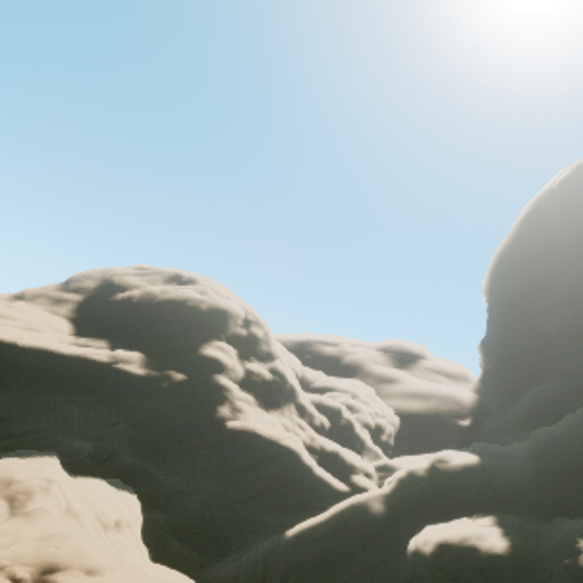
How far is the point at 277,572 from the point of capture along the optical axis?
37216 mm

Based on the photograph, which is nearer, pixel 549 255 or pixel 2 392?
pixel 2 392

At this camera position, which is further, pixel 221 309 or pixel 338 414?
pixel 338 414

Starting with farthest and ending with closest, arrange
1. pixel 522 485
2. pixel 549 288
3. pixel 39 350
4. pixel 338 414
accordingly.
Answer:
1. pixel 549 288
2. pixel 338 414
3. pixel 522 485
4. pixel 39 350

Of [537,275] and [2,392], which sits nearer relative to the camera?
[2,392]

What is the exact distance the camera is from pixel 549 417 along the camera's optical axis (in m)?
52.2

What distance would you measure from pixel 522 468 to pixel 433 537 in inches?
355

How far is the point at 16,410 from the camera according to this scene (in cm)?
3688

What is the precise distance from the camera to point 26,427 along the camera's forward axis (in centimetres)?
3883

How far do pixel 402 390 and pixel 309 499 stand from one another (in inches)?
1312

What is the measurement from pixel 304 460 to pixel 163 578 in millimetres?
19259

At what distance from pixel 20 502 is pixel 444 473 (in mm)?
26384

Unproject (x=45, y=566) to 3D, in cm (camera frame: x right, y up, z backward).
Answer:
(-848, -951, -1951)

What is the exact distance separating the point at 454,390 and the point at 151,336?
44.2 m

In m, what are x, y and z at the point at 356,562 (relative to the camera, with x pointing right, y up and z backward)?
(3.60, -16.06, -36.01)

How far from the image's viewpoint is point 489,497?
37.6 m

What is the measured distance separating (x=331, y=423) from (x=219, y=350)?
15.4 metres

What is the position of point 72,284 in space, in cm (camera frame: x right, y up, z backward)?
(-1591, 37, -4274)

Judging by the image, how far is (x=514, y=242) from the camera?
74.4 m

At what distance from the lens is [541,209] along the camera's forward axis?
7217 centimetres

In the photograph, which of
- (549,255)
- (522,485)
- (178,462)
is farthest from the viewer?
(549,255)

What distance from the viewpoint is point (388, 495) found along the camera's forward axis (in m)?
40.0

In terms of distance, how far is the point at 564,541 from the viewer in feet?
92.3
